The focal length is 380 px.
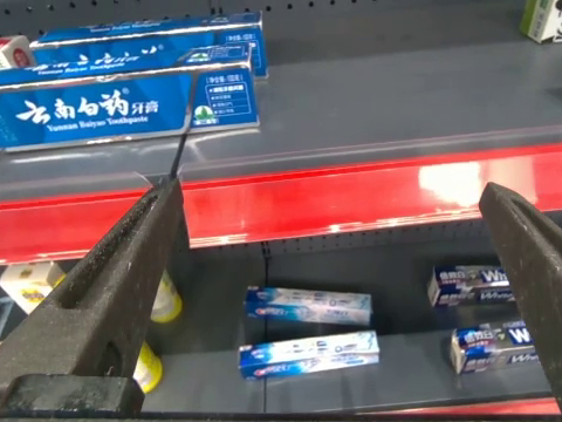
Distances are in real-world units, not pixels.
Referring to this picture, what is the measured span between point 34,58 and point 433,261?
0.62 meters

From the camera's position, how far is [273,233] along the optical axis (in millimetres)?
242

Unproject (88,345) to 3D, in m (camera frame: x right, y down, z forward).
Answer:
(-0.036, 0.025, 0.073)

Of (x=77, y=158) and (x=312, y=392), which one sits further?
(x=312, y=392)

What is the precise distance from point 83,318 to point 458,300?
0.62 m

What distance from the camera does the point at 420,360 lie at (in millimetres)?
550

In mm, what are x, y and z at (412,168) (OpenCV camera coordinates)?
(78, -25, 224)

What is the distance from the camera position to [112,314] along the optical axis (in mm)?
83

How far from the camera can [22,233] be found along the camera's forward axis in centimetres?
24.5

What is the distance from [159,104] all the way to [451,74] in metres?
0.22

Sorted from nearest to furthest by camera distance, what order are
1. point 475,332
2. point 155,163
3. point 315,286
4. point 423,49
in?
point 155,163 → point 423,49 → point 475,332 → point 315,286

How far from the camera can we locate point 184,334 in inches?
24.77

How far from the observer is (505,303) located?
593 millimetres

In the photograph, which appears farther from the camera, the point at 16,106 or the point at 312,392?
the point at 312,392

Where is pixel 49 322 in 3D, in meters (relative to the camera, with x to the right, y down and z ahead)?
(-0.045, 0.022, 0.076)

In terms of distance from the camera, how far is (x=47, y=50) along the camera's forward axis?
12.01 inches

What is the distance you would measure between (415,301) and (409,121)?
0.44m

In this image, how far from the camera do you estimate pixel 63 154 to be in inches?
10.50

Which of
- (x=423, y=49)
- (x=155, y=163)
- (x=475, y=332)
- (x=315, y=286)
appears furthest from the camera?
(x=315, y=286)

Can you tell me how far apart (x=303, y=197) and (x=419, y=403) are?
42.7 centimetres

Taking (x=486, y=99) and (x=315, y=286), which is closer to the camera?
(x=486, y=99)

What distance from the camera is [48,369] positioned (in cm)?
6.8

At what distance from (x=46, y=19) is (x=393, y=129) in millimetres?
434
